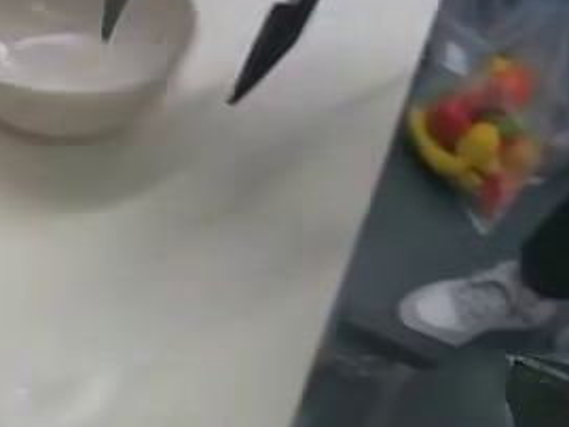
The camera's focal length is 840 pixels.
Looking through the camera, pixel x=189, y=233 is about 15.8 in away.
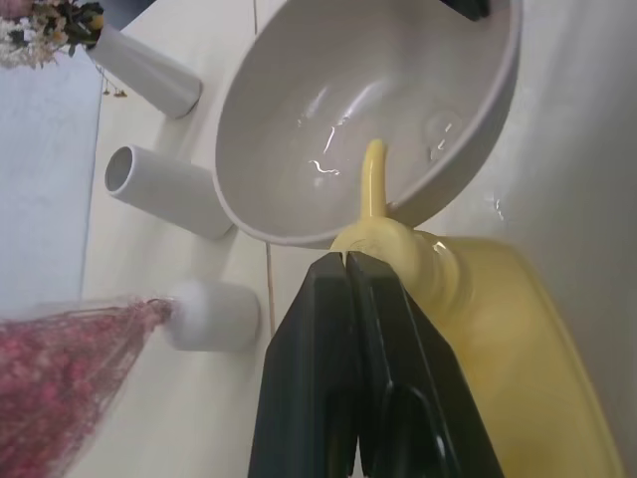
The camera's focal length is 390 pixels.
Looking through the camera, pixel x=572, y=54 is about 10.1 in away.
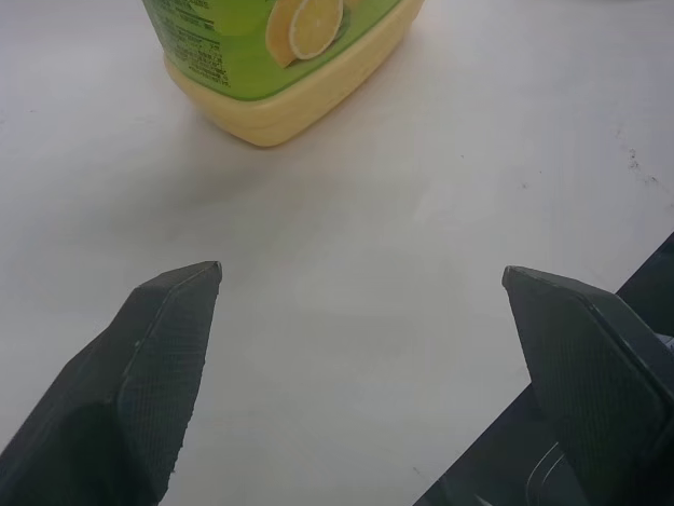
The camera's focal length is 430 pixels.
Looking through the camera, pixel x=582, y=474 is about 2.7 in away.
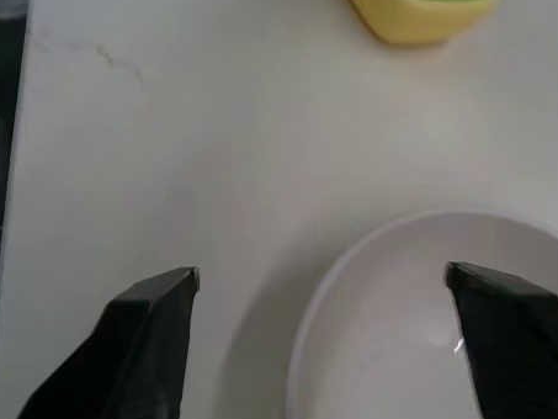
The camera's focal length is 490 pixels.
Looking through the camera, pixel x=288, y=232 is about 7.5 in away.
